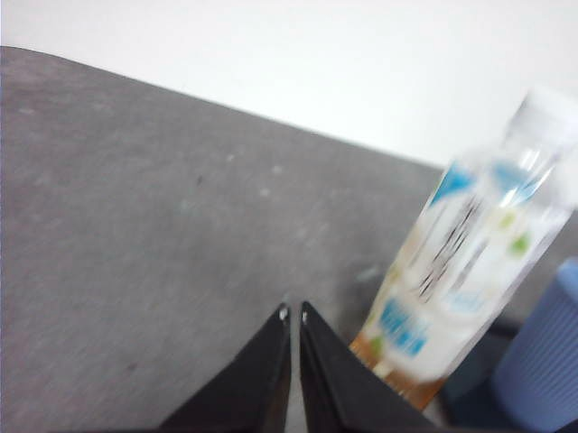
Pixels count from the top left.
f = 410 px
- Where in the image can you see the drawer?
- I can't tell, because I don't see any drawer.
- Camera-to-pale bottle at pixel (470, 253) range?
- Around 20.5cm.
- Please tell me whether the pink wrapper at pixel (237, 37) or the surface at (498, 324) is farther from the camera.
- I can't tell, because I don't see any pink wrapper.
